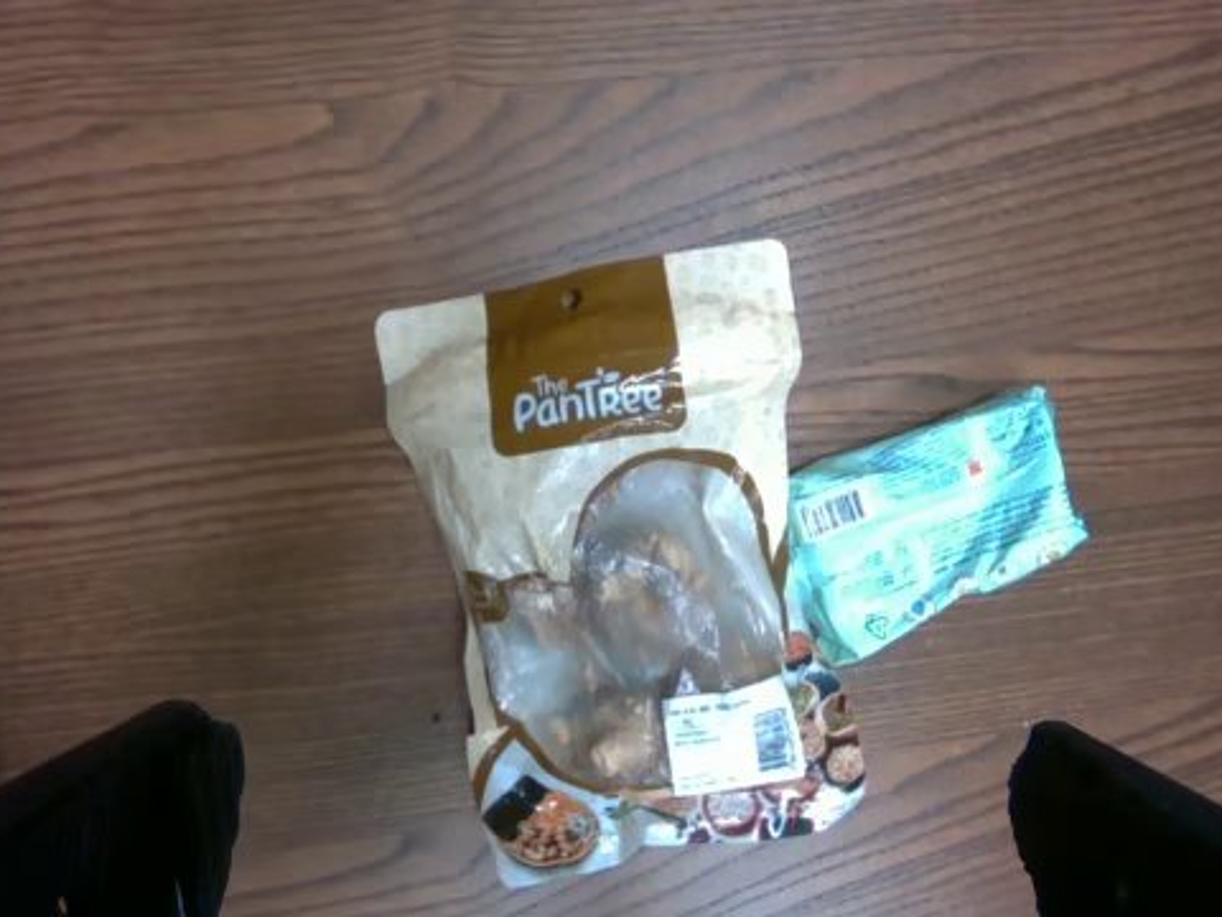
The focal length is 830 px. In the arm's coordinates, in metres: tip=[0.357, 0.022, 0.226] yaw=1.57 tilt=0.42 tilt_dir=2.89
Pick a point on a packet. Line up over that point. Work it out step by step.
Packet: pixel (586, 385)
Where the gripper would land: (556, 527)
Error right in the picture ≈ 0.011 m
Error up in the picture ≈ 0.050 m
Picture right, in the arm's axes = (cos(yaw), sin(yaw)) = (cos(1.57), sin(1.57)) = (0.001, 1.000)
Picture up, in the arm's axes = (-sin(yaw), cos(yaw)) = (-1.000, 0.001)
Move = error right × picture right + error up × picture up = 0.011 × (0.001, 1.000) + 0.050 × (-1.000, 0.001) = (-0.050, 0.011) m
New position = tip + move = (0.357, 0.022) + (-0.050, 0.011) = (0.307, 0.033) m
Distance to move = √((-0.050)² + 0.011²) = 0.051 m
Lined up before the move (within 0.02 m)? 0.051 ≥ 0.02, so no
